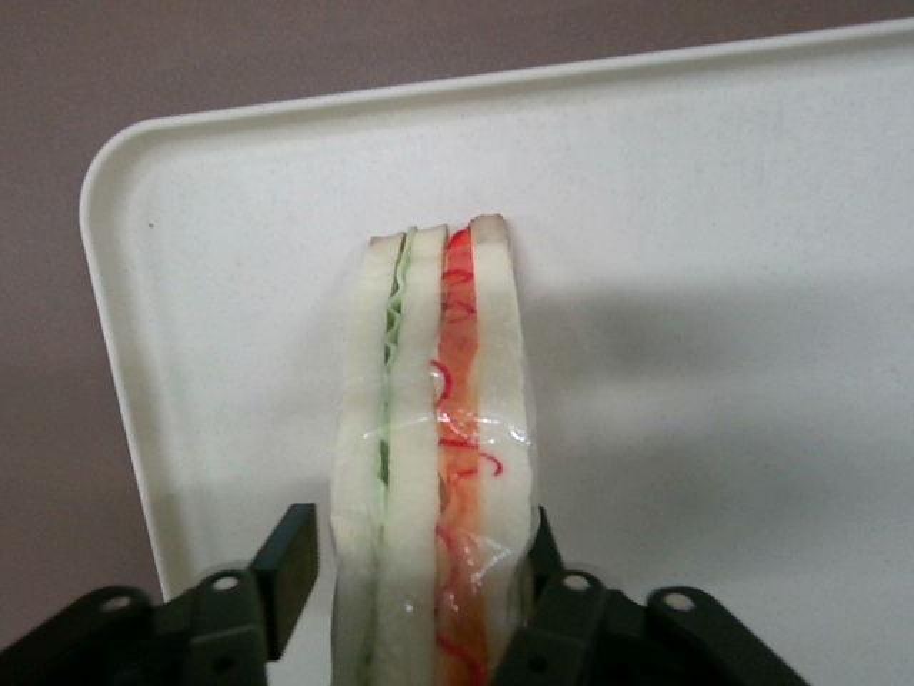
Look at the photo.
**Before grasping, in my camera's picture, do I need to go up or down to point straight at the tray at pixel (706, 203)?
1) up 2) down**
1) up

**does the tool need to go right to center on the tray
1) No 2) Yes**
2) Yes

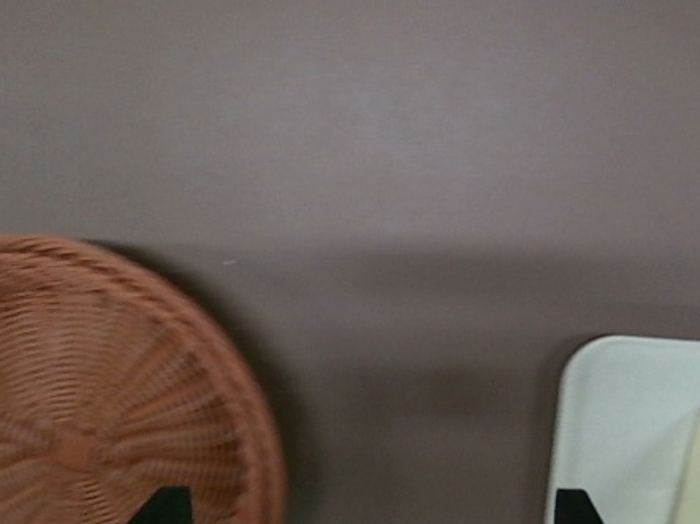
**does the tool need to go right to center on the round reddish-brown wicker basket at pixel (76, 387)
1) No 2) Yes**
1) No

